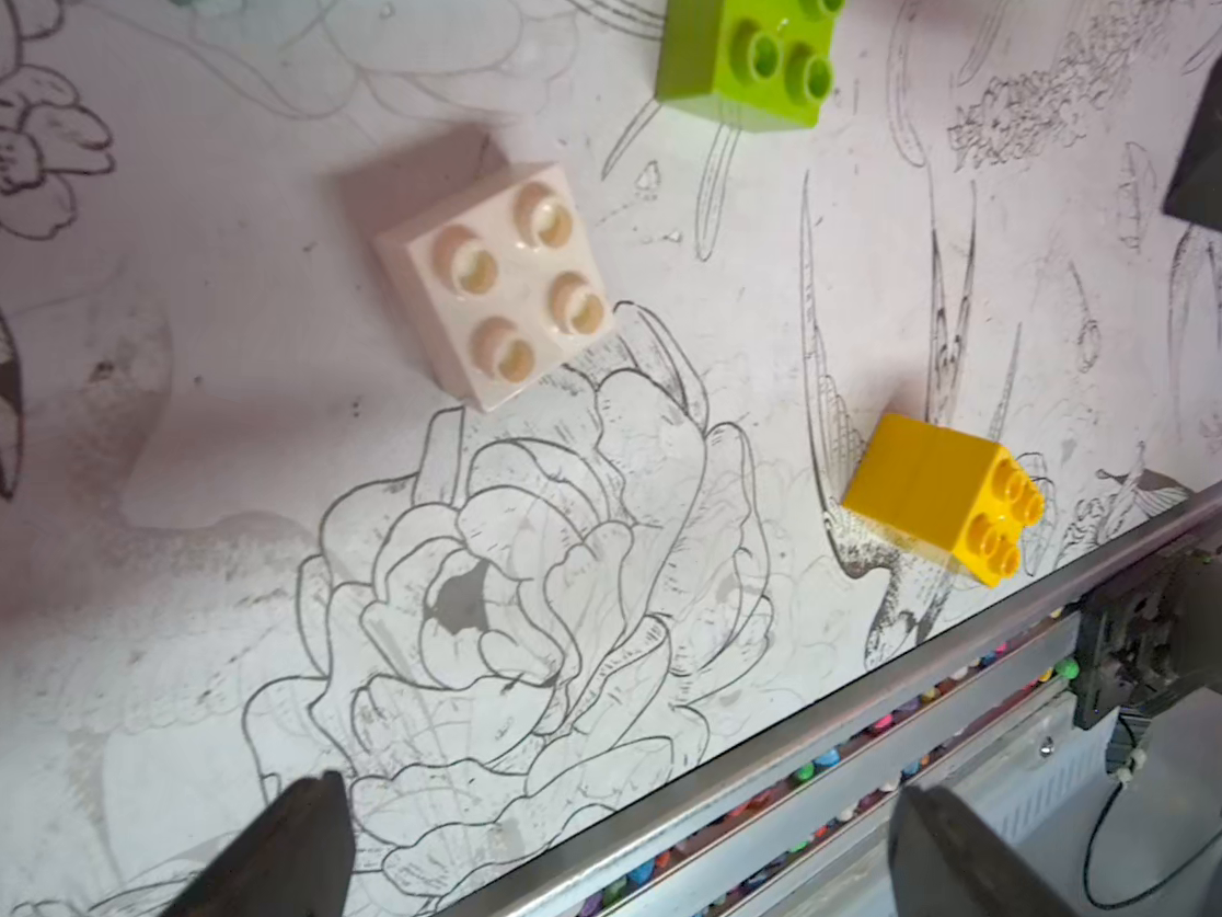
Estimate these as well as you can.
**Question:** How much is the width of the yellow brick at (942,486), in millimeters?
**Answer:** 34 mm

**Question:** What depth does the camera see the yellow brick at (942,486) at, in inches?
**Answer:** 8.2 in

